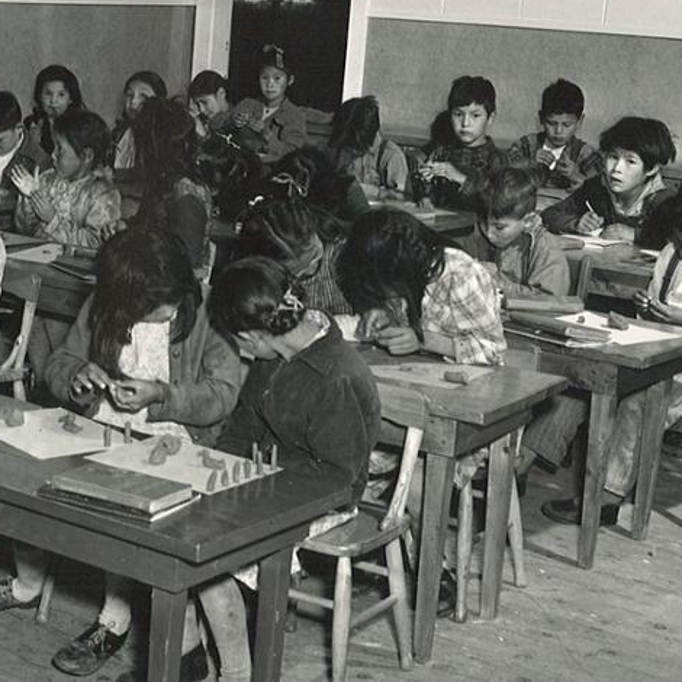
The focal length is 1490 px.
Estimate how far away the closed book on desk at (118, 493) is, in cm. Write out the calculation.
Edge pixels: (53, 475), (183, 505)
Physical span ~ 25.6 cm
Apparent span = sqrt((183 - 53)**2 + (505 - 475)**2) = 133 px
Depth = focal length * physical span / apparent span = 1490 * 25.6 / 133 = 286.8 cm
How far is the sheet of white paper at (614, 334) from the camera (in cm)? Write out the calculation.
Edge pixels: (559, 316), (678, 337)
Physical span ~ 36.9 cm
Apparent span = sqrt((678 - 559)**2 + (337 - 316)**2) = 121 px
Depth = focal length * physical span / apparent span = 1490 * 36.9 / 121 = 454.4 cm
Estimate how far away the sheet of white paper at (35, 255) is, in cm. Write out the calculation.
Edge pixels: (11, 258), (62, 246)
Physical span ~ 19.1 cm
Apparent span = sqrt((62 - 11)**2 + (258 - 246)**2) = 52 px
Depth = focal length * physical span / apparent span = 1490 * 19.1 / 52 = 547.3 cm
